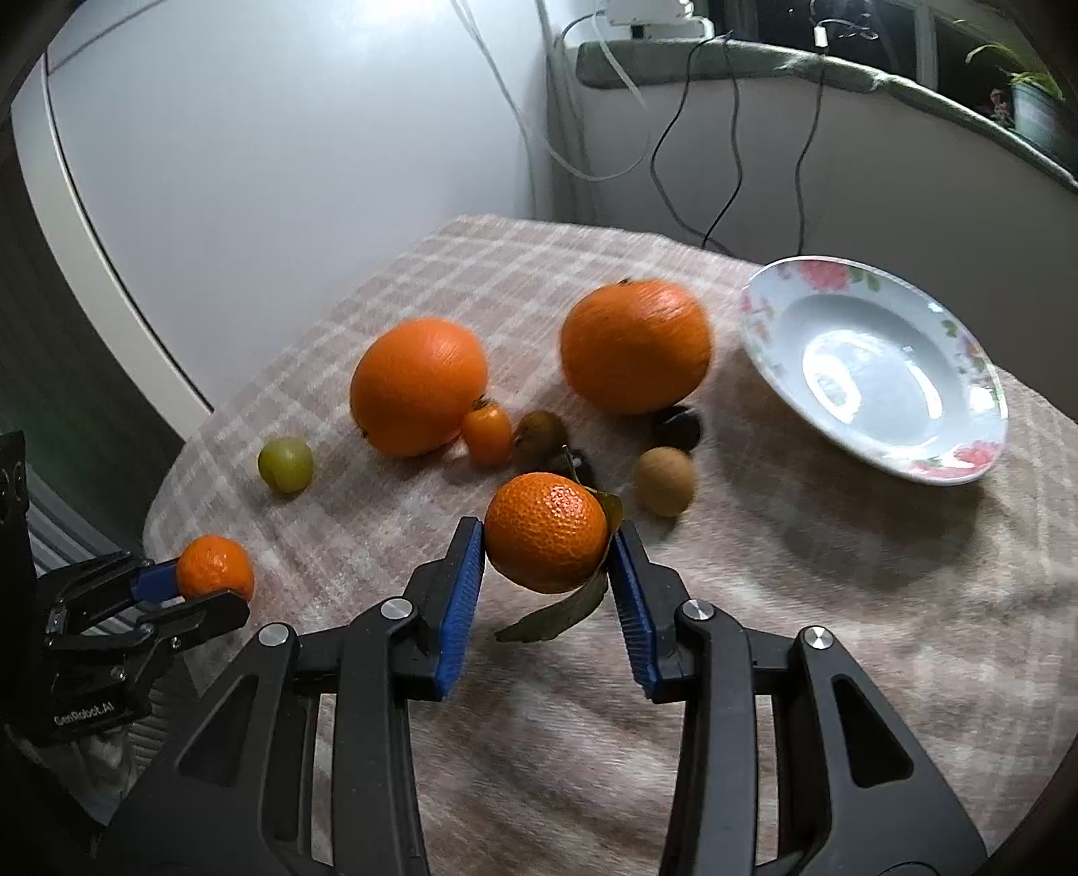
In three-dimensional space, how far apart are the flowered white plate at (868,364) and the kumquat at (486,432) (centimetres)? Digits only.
22
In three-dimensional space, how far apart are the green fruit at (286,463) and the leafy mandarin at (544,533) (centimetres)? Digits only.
17
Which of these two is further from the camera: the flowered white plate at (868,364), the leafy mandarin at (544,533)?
flowered white plate
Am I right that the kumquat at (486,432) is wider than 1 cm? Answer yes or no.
yes
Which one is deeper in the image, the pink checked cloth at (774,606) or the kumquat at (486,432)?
kumquat
